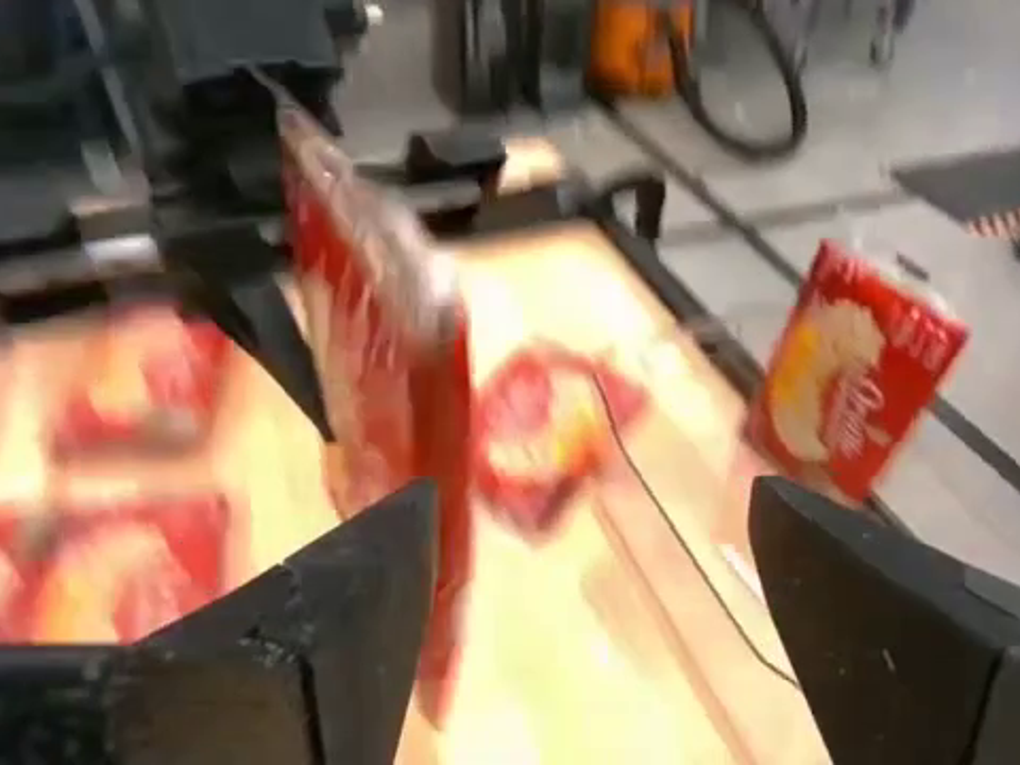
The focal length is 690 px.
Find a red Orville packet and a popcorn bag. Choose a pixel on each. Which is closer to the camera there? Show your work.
Red Orville packet: pixel (545, 428), depth ≈ 49.4 cm
Popcorn bag: pixel (874, 336), depth ≈ 39.2 cm
Comparison: 39.2 < 49.4
Closer: popcorn bag
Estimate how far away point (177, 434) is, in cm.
47.4
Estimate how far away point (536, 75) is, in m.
2.80
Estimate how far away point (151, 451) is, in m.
0.48
